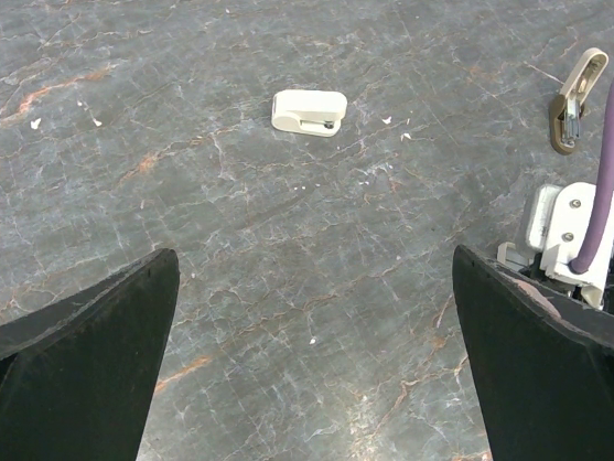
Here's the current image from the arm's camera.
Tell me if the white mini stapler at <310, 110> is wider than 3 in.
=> no
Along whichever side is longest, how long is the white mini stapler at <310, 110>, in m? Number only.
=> 0.064
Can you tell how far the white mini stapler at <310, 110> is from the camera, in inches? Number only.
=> 16.7
